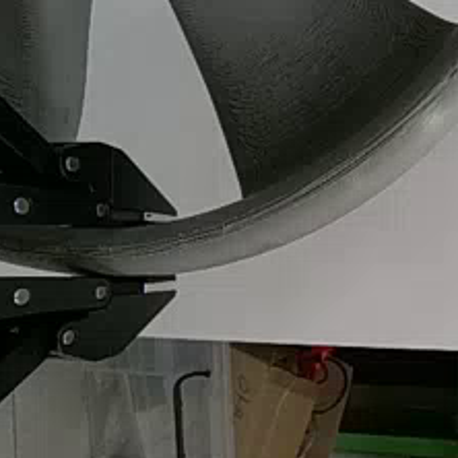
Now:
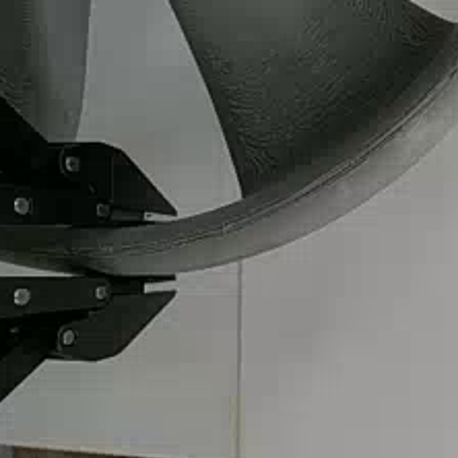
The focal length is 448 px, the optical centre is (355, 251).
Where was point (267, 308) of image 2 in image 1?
out of view
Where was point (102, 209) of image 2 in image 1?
on the gripper
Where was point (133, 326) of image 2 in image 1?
on the gripper
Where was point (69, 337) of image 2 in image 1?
on the gripper
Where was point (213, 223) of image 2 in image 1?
on the gripper
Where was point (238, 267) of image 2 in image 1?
out of view
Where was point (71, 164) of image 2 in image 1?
on the gripper
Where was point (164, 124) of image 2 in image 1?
out of view
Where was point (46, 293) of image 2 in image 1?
on the gripper
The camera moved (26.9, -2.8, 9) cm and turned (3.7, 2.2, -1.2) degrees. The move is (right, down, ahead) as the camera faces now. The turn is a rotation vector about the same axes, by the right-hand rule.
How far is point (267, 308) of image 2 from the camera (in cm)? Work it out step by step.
In image 1: out of view, so can't triangulate
Depth by eye ≈ 31.5 cm
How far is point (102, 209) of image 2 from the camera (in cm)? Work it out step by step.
In image 1: it moves with the camera, so can't triangulate
Depth by eye ≈ 12.3 cm
